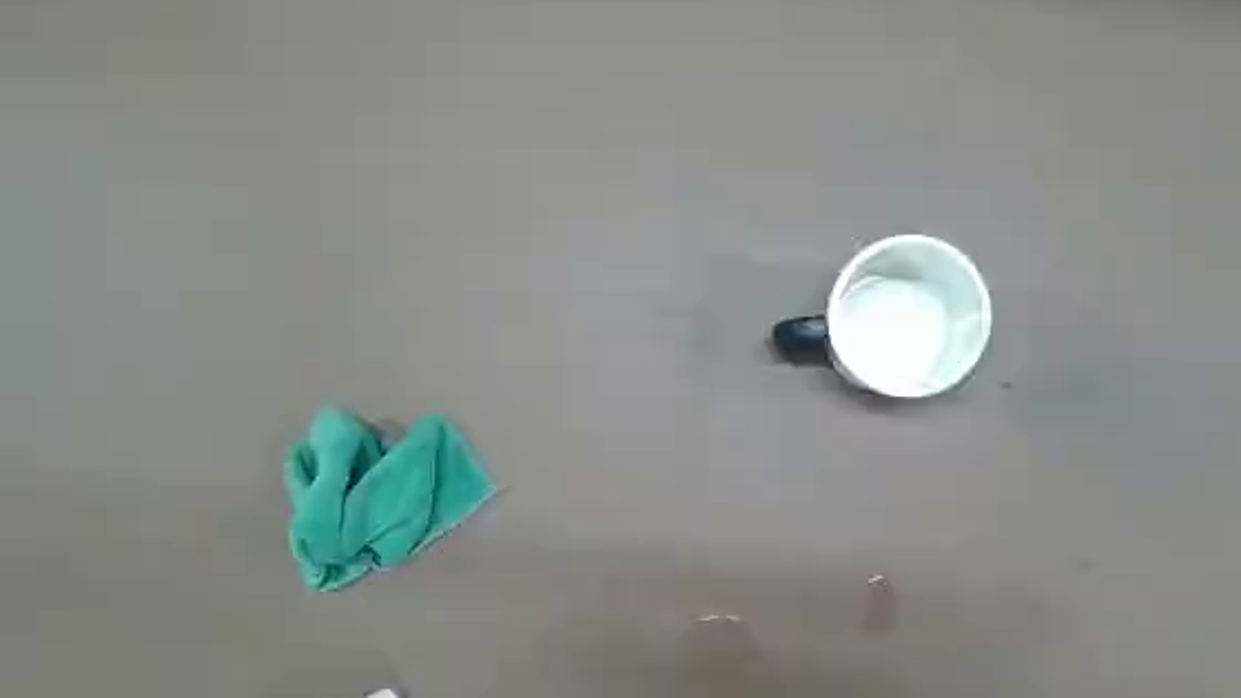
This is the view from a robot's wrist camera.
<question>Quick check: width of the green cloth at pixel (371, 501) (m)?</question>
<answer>About 0.125 m.</answer>
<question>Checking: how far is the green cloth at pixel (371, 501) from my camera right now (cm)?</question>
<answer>About 56.6 cm.</answer>
